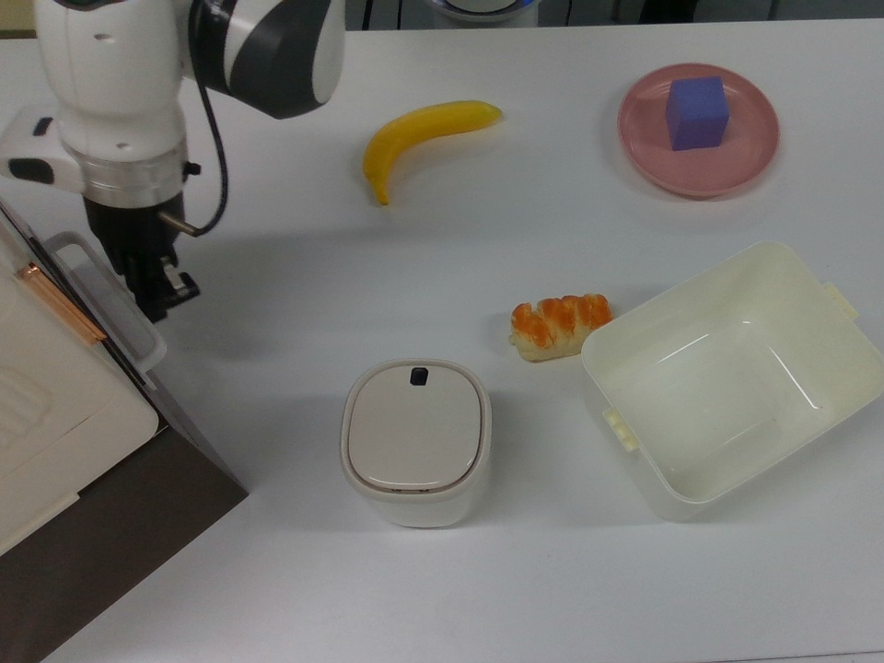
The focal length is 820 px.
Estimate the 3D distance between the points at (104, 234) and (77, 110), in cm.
12.9
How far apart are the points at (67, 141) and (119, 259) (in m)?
0.157
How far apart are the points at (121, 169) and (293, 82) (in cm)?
13.8
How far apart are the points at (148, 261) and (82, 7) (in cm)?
23.8
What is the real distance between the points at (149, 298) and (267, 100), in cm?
24.4
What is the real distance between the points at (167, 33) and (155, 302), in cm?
27.0
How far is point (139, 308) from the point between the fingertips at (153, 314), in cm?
1.8
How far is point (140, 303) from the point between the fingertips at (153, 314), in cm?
2.4
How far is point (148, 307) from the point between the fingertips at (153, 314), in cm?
2.6
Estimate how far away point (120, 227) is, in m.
0.644
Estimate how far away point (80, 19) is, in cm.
50.2
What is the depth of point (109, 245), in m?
0.660
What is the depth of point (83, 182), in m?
0.604
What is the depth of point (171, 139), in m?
0.600
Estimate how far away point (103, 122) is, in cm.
55.8
